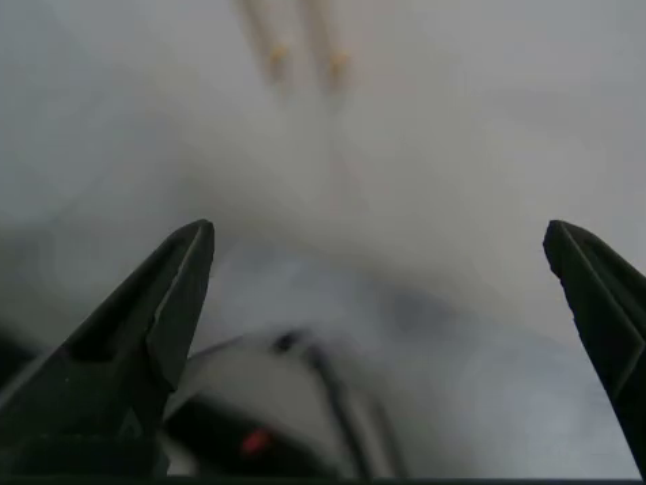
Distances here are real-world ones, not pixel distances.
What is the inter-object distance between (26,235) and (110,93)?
288 millimetres

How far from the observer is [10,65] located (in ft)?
2.28

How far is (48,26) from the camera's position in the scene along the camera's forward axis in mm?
721

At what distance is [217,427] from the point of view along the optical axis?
0.67 metres

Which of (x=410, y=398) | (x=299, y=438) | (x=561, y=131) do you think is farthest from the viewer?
(x=410, y=398)

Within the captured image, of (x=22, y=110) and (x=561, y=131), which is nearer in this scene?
(x=561, y=131)

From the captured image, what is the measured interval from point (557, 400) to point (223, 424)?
0.55 metres

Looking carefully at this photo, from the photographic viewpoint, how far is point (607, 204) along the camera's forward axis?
47.7cm

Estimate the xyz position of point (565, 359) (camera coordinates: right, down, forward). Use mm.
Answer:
(430, 207, 758)

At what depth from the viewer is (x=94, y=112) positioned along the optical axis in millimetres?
811

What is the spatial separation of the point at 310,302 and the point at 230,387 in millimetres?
320

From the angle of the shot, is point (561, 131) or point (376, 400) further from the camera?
point (376, 400)

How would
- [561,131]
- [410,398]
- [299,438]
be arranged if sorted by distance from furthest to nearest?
[410,398] → [299,438] → [561,131]

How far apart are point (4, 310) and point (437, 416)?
776 mm

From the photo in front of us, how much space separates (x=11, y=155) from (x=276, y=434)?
0.60 metres

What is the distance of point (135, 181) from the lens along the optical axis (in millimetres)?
915

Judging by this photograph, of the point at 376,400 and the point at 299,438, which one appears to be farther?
the point at 376,400

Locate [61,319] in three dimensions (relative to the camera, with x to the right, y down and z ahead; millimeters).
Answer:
(-498, 148, 875)

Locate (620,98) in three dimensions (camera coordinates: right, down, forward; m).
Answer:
(0.273, -0.132, 0.387)

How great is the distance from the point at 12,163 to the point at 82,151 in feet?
0.36

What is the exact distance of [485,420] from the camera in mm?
755

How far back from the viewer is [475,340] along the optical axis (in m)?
0.82

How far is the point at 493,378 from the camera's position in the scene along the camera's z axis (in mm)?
784
